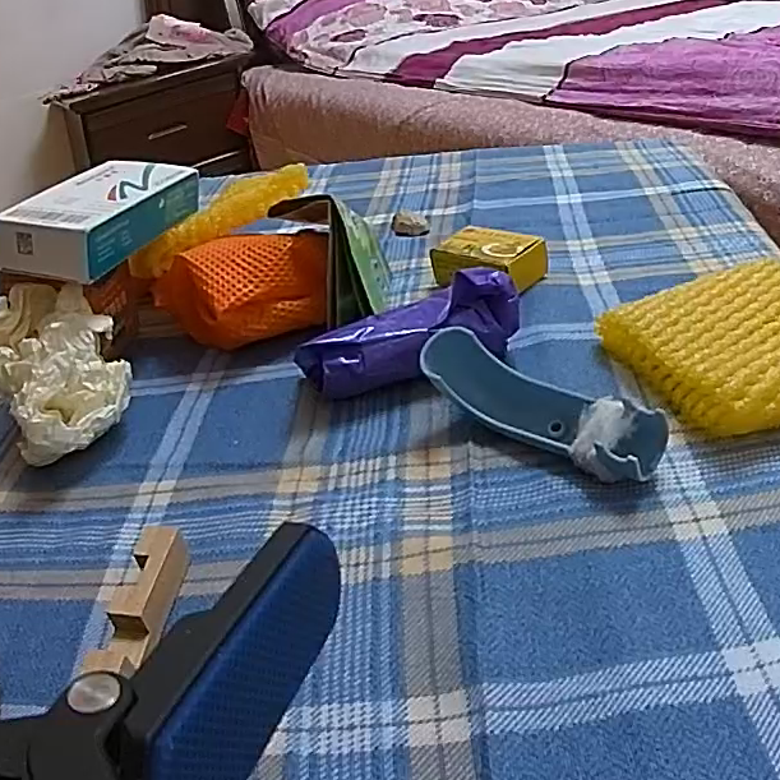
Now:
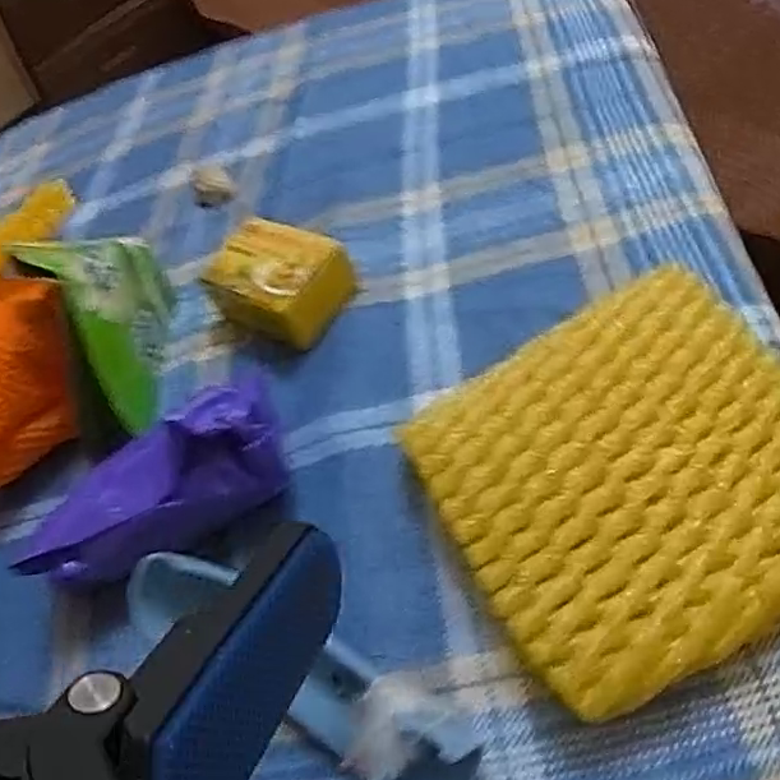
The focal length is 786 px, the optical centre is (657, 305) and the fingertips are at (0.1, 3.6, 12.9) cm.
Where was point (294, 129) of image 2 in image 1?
[471, 204]
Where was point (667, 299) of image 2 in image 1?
[758, 273]
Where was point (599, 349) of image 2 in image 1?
[715, 289]
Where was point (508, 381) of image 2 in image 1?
[657, 300]
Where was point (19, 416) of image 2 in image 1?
[279, 293]
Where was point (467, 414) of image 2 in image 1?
[634, 312]
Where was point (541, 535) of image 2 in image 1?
[695, 349]
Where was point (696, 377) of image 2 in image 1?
out of view
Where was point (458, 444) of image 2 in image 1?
[631, 323]
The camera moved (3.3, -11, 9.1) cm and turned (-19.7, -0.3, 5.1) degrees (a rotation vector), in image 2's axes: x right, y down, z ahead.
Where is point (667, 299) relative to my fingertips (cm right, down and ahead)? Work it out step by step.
Same point in image 1: (758, 273)
Lens distortion: small
With the camera's turn undone = (758, 273) rotated by (19.7, 0.3, -5.1) degrees = (754, -23)
Parallax in y = -23 - 299 = -322 px
Pixels from centre = -23 - 305 = -328 px
Depth = (focal length * move down - pixels from centre * move ahead) / parallax = (786 * (-11) - (-328) * 9.1) / (-322) = (-8646 - (-2984.8)) / (-322) = -5661.2 / (-322) = 17.6 cm
Right of the camera = (x - centre x) * depth / focal length = (667 - 657) * 17.6 / 786 = 0.2 cm
Down from the camera = (y - centre y) * depth / focal length = (299 - 305) * 17.6 / 786 = -0.1 cm
Offset = (right, down, depth) - fingertips = (0.2, -0.1, 17.6) - (0.1, 3.6, 12.9) = (0.1, -3.7, 4.7) cm
If I closed now, would that point be between the fingertips? no
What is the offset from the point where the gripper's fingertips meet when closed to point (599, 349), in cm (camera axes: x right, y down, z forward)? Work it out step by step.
Same point in image 1: (715, 289)
Lens distortion: small
With the camera's turn undone = (715, 289) rotated by (19.7, 0.3, -5.1) degrees = (709, 0)
Parallax in y = 0 - 349 = -349 px
Pixels from centre = 0 - 305 = -305 px
Depth = (focal length * move down - pixels from centre * move ahead) / parallax = (786 * (-11) - (-305) * 9.1) / (-349) = (-8646 - (-2775.5)) / (-349) = -5870.5 / (-349) = 16.8 cm
Right of the camera = (x - centre x) * depth / focal length = (599 - 657) * 16.8 / 786 = -1.2 cm
Down from the camera = (y - centre y) * depth / focal length = (349 - 305) * 16.8 / 786 = 0.9 cm
Offset = (right, down, depth) - fingertips = (-1.2, 0.9, 16.8) - (0.1, 3.6, 12.9) = (-1.3, -2.7, 3.9) cm
If I closed now, would that point be between the fingertips? no
